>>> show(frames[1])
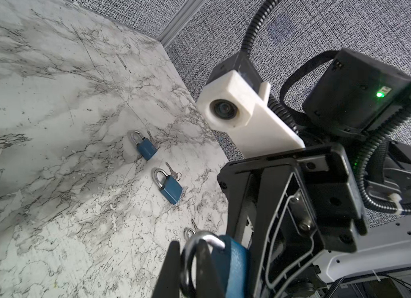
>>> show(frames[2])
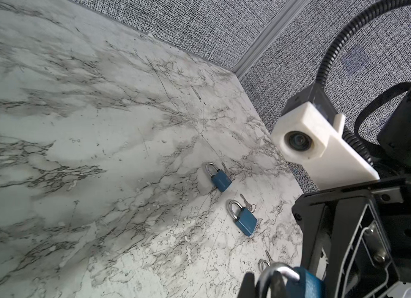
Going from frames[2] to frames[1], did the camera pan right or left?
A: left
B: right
B
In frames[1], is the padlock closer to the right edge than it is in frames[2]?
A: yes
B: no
B
